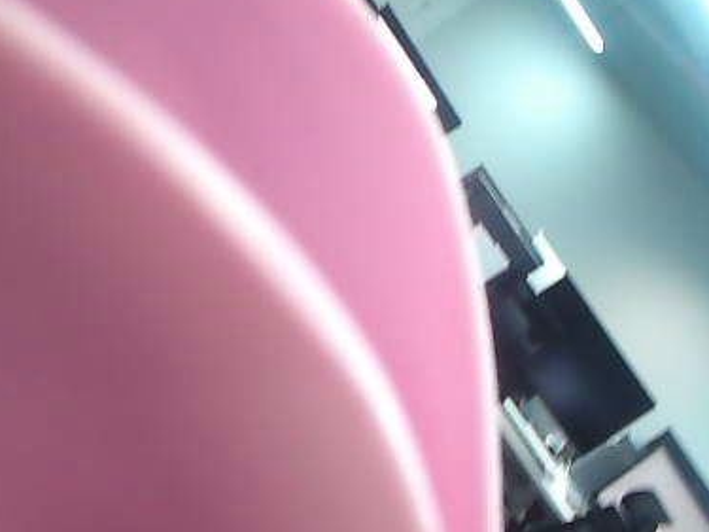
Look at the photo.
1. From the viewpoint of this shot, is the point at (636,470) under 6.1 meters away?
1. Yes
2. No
1.
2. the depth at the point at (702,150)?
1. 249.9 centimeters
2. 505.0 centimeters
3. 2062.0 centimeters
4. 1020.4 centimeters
2.
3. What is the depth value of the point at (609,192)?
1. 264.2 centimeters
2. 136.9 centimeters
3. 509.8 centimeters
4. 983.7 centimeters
3.
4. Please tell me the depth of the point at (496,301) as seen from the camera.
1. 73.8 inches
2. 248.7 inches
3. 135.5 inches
3.
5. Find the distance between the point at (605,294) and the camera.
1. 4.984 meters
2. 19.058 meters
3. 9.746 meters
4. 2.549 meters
1.
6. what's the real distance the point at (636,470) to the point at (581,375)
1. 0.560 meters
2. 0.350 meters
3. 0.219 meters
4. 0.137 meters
1.
